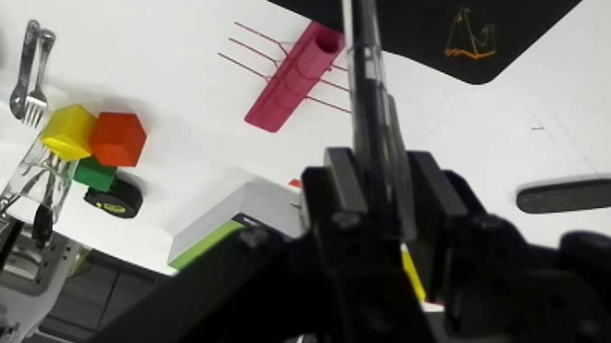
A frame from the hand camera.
[request] In this image, which is closer: the point at (503, 336) or the point at (40, 230)?
[reply] point at (503, 336)
[request] In this image, which is closer: the point at (483, 60) or the point at (501, 286)?
[reply] point at (501, 286)
[request] In this image, which is closer: the point at (543, 294) or the point at (122, 86)?
[reply] point at (543, 294)
[request] Camera distance of the point at (101, 32) (mm)? Digits only.
[reply] 702
[request] How far are the point at (503, 336) and the point at (122, 86) from each other (mm)? Digits only.
[reply] 721
